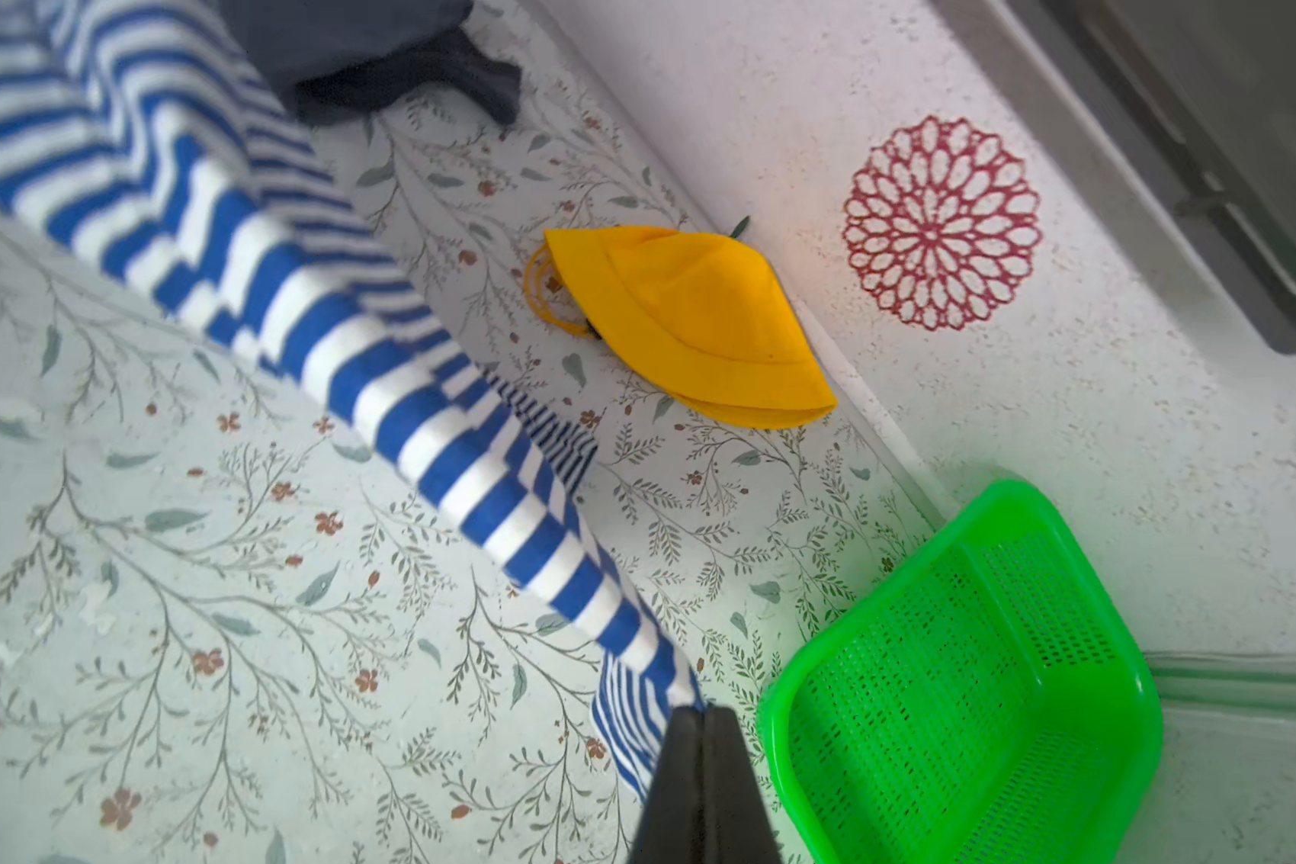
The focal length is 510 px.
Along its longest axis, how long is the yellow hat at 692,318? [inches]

10.6in.

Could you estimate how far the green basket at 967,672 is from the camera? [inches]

20.6in.

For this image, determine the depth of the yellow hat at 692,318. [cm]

50.5cm.

